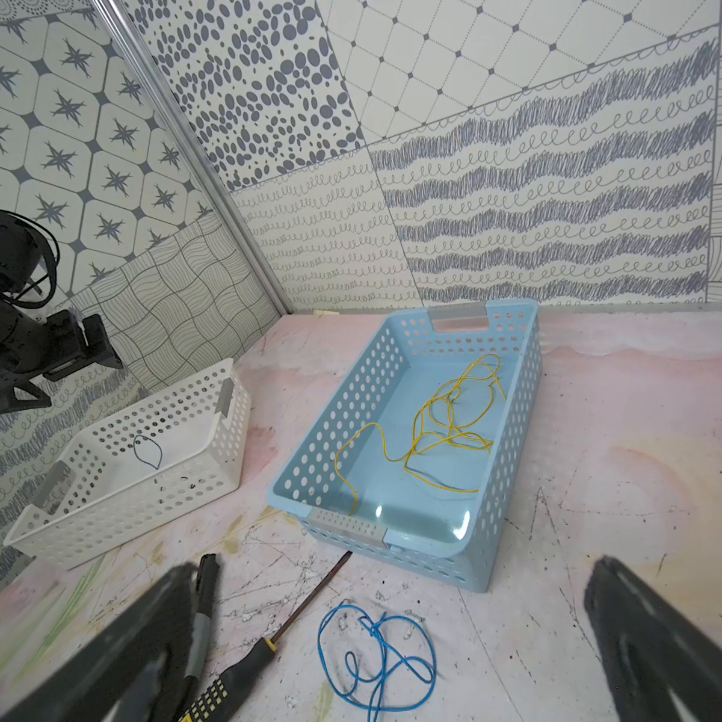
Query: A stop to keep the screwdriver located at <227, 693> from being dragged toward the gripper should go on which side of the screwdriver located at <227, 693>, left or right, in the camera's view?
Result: right
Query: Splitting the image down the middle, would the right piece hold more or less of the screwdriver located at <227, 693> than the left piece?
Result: less
